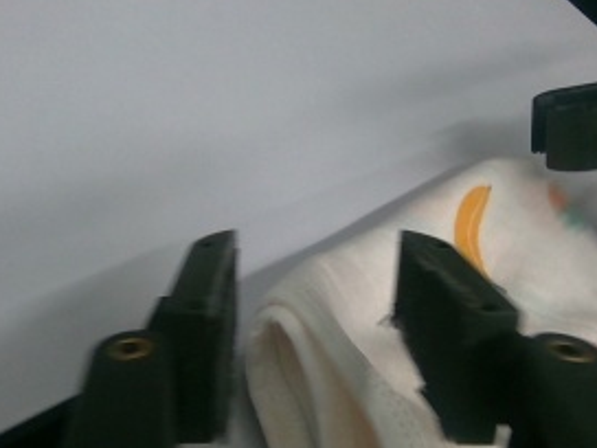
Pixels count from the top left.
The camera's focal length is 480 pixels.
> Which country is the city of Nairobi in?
Nairobi is in Kenya.
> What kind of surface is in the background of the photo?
A plain, pale grey surface
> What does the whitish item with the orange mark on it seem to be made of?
It seems to be made of soft fabric.
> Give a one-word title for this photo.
Gripper
> So which is further, the cloth at (x=514, y=262) or point (x=444, y=361)? Answer in JSON.
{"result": "cloth at (x=514, y=262)"}
